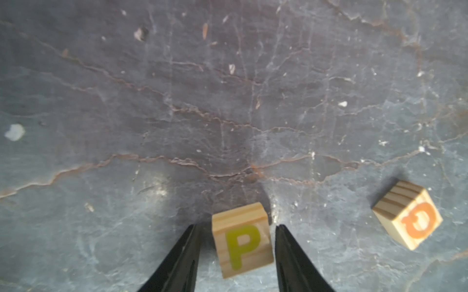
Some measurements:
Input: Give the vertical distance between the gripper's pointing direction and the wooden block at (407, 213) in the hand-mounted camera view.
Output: 0.5 cm up.
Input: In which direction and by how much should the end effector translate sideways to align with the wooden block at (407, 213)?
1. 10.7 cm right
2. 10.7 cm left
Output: 1. 10.7 cm right
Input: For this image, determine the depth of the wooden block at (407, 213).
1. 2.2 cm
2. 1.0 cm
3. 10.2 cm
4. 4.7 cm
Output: 3. 10.2 cm
